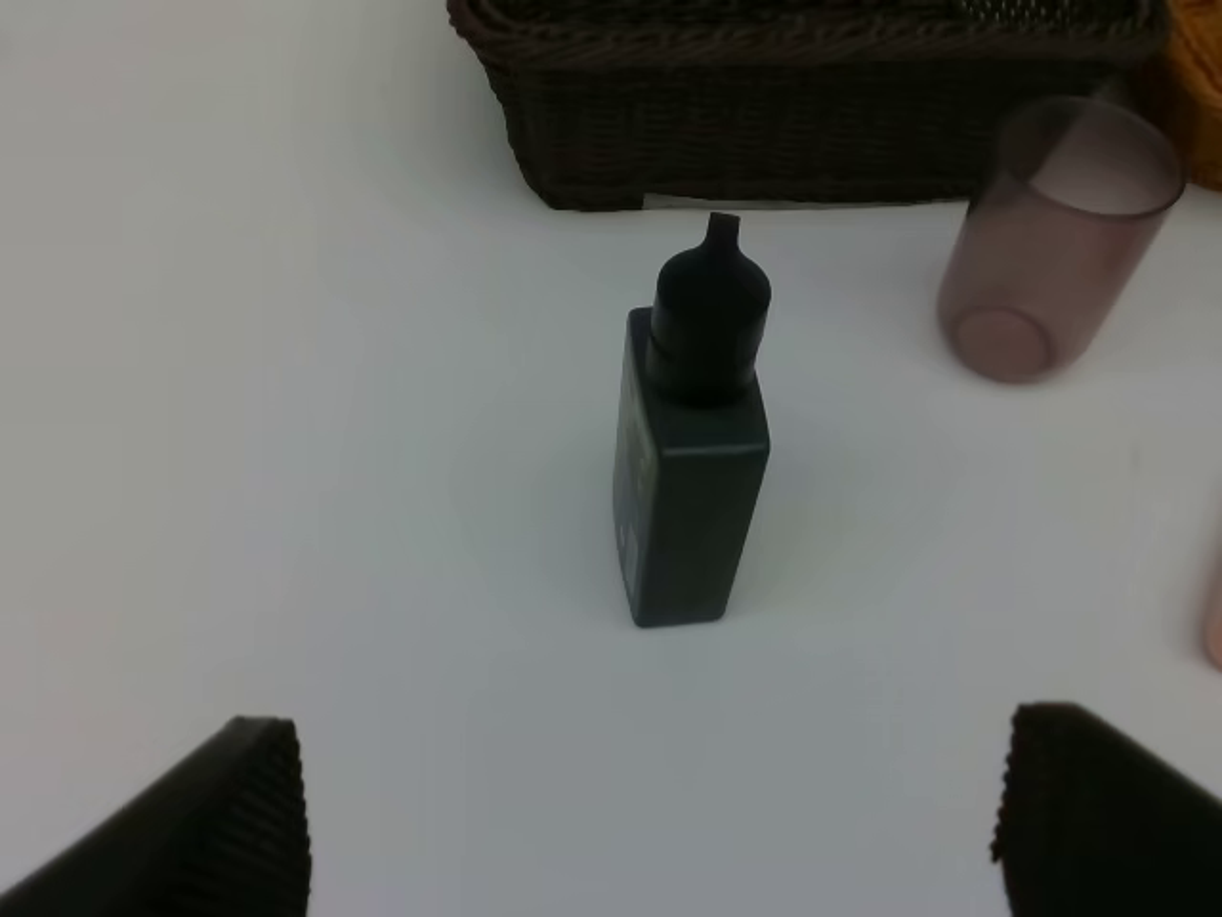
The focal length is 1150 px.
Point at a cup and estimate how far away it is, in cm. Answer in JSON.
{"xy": [1054, 237], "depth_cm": 42.7}
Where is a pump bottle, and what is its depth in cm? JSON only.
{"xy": [692, 446], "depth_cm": 33.0}
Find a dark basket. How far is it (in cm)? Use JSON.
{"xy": [802, 86], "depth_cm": 48.1}
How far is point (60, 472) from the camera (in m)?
0.438
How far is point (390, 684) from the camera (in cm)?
39.4
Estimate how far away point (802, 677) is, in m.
0.404
